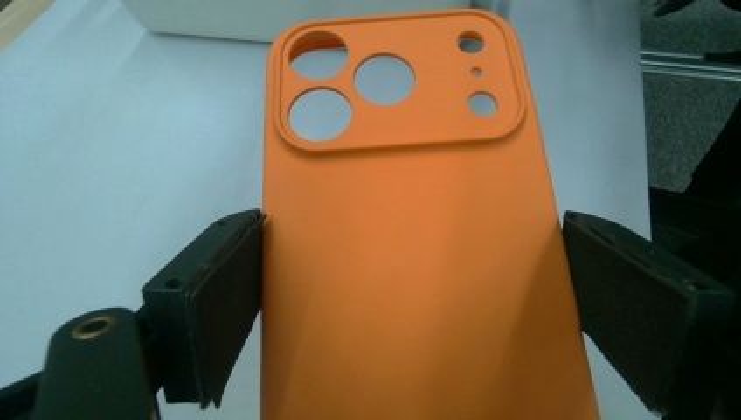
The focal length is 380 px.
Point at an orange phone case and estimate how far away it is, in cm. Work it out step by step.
Pixel: (420, 319)
Endpoints: (266, 215), (556, 215)
Span in pixels = 556 - 266 = 290 px
True span: about 6.7 cm
Distance = focal length * true span / span in pixels = 380 * 6.7 / 290 = 8.8 cm
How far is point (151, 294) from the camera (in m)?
0.06
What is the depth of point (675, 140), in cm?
80.3
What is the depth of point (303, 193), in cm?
9.0
